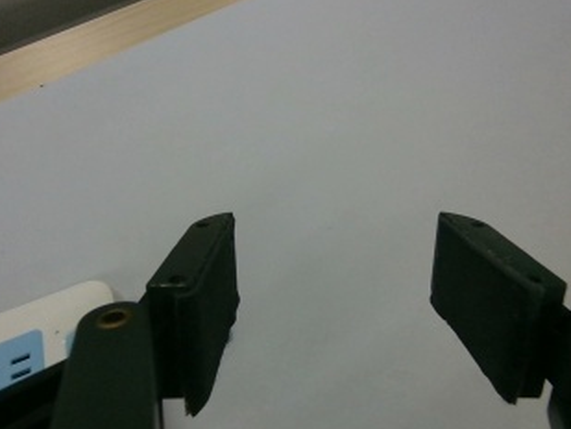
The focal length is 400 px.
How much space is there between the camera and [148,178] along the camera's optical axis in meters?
0.256

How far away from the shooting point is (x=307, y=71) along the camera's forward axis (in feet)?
1.000

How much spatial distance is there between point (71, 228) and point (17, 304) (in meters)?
0.048

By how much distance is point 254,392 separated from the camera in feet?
0.606

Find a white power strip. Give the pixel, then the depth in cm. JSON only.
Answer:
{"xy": [24, 337], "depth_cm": 17.6}

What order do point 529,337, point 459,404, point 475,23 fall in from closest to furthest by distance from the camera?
point 529,337 → point 459,404 → point 475,23

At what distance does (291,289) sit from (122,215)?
111 millimetres

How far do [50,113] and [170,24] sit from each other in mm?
138

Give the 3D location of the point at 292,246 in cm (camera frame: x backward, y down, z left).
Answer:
(-22.3, 1.8, -0.4)

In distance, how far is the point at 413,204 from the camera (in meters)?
0.234

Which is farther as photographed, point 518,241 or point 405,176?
point 405,176

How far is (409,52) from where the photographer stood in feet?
1.024

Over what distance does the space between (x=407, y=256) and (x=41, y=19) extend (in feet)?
6.609

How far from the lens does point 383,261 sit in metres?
0.215

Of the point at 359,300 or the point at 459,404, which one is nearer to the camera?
the point at 459,404

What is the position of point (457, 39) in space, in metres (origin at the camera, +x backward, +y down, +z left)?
(-0.319, -0.142, -0.140)

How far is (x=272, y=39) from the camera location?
328 millimetres

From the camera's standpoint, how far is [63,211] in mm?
246
